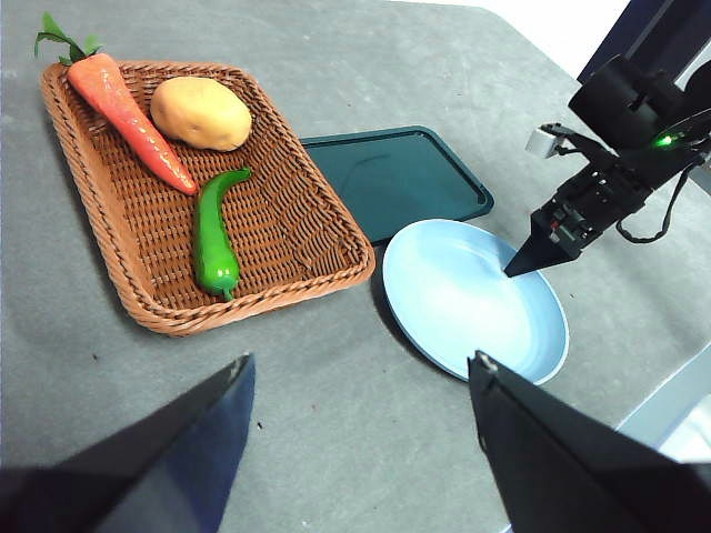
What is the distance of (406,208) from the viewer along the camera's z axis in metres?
0.575

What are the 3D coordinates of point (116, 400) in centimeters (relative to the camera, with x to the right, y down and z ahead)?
(-16.5, 8.9, 33.8)

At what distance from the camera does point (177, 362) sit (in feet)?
1.212

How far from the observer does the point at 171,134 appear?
0.475 meters

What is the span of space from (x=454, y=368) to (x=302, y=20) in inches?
24.09

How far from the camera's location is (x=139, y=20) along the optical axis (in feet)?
2.075

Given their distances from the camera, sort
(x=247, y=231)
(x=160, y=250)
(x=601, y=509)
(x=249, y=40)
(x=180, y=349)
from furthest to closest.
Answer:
1. (x=249, y=40)
2. (x=247, y=231)
3. (x=160, y=250)
4. (x=180, y=349)
5. (x=601, y=509)

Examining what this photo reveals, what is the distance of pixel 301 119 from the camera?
61.9 cm

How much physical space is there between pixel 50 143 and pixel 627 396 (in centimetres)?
60.2

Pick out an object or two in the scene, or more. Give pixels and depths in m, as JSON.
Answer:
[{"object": "wicker basket", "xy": [291, 261], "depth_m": 0.455}, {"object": "carrot", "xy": [129, 111], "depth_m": 0.428}, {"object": "dark tray", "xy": [399, 179], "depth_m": 0.607}, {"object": "pepper", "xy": [213, 230], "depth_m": 0.405}]

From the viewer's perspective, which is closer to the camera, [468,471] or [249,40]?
[468,471]

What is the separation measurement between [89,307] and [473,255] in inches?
14.91

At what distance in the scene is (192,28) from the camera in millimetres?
665

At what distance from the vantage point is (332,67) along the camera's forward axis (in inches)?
28.70

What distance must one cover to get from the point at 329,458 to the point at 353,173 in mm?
329

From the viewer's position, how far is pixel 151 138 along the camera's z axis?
1.419 feet

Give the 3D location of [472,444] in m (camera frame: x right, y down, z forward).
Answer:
(0.089, 0.145, 0.413)
